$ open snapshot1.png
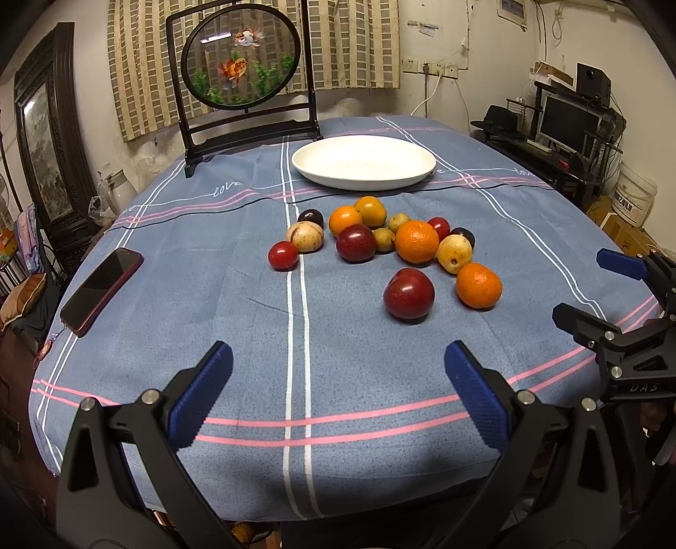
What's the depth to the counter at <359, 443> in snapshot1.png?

5.0 inches

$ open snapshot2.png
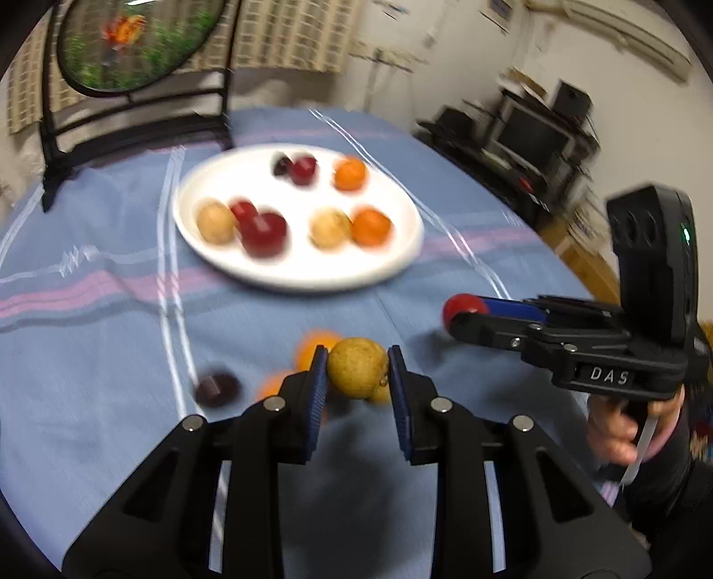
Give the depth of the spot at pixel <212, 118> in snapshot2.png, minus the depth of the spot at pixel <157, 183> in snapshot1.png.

-5.4 inches

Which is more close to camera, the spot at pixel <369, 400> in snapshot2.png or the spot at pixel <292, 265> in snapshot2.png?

the spot at pixel <369, 400> in snapshot2.png

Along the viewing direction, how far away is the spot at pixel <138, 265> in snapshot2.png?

7.5 inches

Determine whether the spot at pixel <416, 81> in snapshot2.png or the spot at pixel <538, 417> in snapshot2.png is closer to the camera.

the spot at pixel <538, 417> in snapshot2.png

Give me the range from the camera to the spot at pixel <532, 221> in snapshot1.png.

12.1 inches

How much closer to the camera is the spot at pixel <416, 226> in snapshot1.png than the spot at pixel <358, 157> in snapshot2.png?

6.7 inches

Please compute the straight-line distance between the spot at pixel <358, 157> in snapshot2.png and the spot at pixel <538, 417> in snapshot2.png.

16.9 inches

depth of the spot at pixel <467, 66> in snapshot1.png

39.5 inches

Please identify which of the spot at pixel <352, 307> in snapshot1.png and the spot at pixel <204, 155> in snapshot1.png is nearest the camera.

the spot at pixel <352, 307> in snapshot1.png

